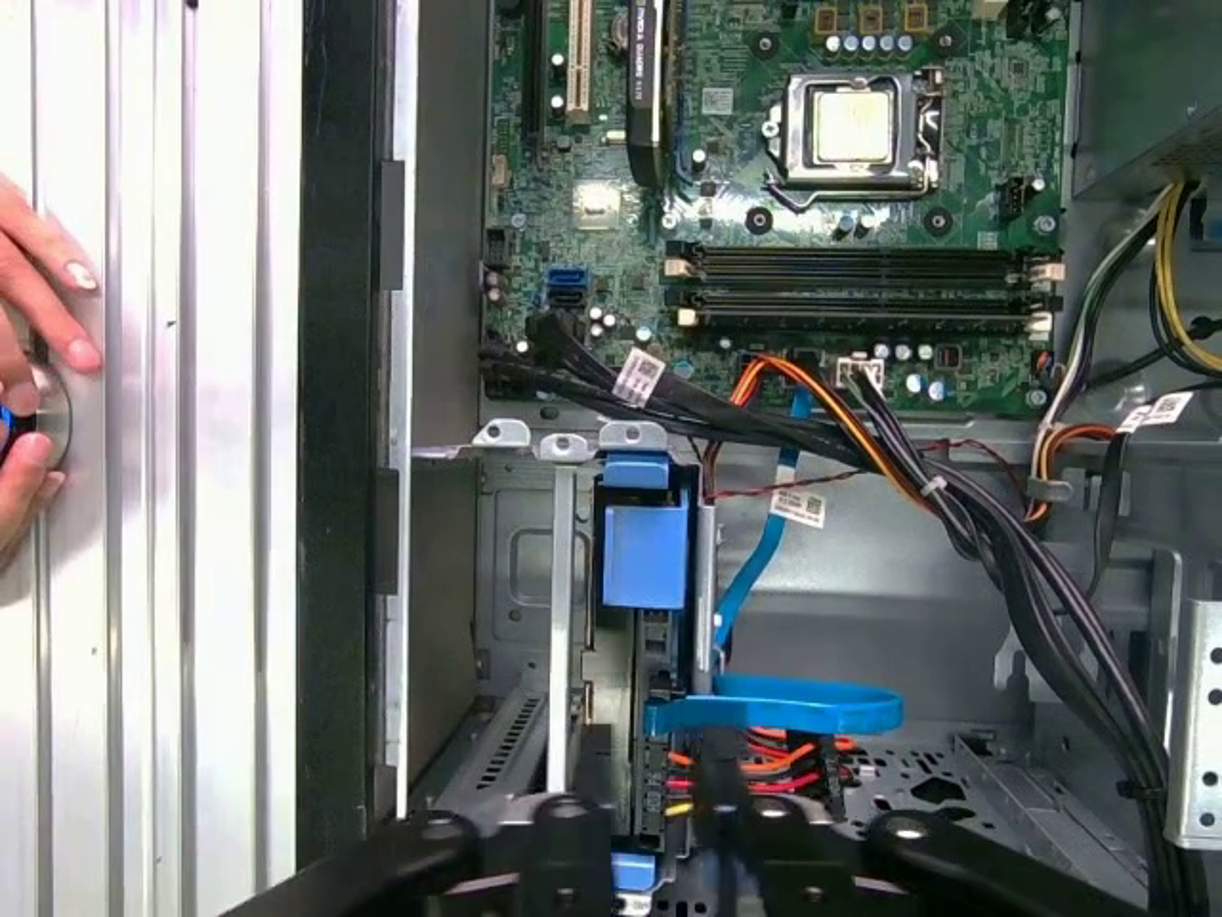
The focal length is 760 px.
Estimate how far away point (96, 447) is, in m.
0.383
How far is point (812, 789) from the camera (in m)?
0.206
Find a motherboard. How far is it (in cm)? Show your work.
Pixel: (816, 182)
Opposite edges: (487, 195), (1060, 209)
Size in the image = √((1060 - 487)² + (209 - 195)²) = 573 px
Actual size ≈ 24.6 cm
Depth = focal length · actual size / size in the image = 760 · 24.6 / 573 = 32.6 cm
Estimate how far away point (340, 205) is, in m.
0.183
